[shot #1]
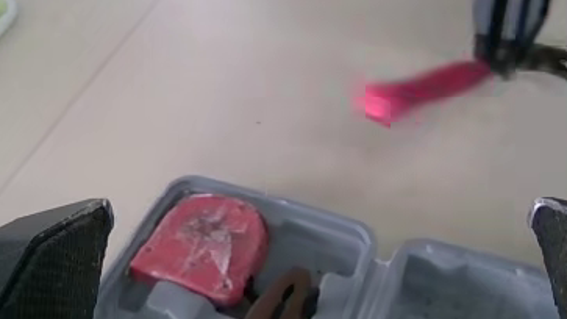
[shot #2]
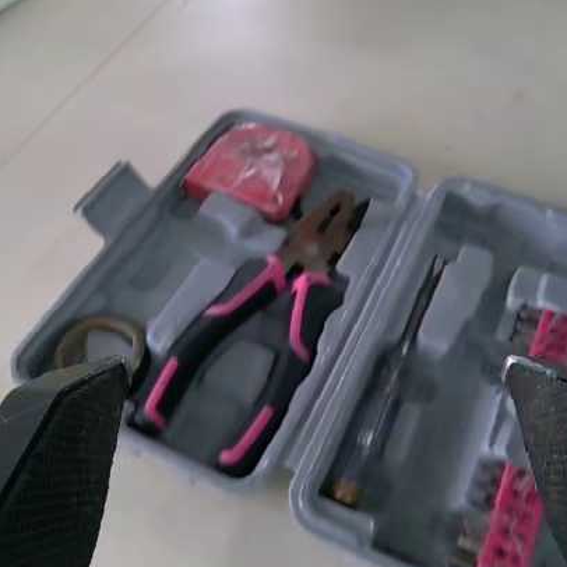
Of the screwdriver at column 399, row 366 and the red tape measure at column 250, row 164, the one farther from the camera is the red tape measure.
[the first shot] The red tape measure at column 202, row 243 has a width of 5.8cm.
